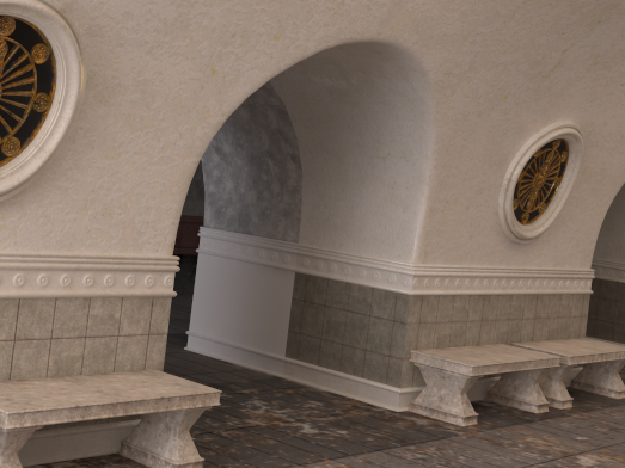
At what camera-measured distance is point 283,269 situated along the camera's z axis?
9803 mm

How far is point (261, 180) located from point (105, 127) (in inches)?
156

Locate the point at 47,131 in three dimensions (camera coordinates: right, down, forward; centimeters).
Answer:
(-146, -56, 576)

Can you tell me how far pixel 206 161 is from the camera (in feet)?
34.3

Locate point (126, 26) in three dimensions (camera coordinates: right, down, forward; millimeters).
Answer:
(-1046, -1162, 5850)

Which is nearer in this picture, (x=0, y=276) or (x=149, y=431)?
(x=0, y=276)

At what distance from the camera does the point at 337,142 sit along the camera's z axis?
9244 millimetres

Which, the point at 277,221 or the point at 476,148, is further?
the point at 277,221

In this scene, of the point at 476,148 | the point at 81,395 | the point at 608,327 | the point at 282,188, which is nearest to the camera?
the point at 81,395

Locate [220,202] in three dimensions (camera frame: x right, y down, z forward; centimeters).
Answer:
(-90, -31, 1039)

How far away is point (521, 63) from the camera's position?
28.3 feet

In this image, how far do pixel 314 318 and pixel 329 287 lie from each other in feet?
1.06

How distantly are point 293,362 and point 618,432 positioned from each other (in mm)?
2851

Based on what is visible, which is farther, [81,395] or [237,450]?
[237,450]

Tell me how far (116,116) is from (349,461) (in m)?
2.79

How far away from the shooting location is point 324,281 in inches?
374

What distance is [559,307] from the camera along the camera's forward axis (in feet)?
36.0

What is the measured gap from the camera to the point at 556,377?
33.0ft

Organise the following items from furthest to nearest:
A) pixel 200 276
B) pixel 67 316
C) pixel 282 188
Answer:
pixel 200 276, pixel 282 188, pixel 67 316

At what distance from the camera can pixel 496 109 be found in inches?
350

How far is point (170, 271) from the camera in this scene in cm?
679

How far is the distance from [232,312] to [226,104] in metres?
3.84

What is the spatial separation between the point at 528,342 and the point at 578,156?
6.12 feet
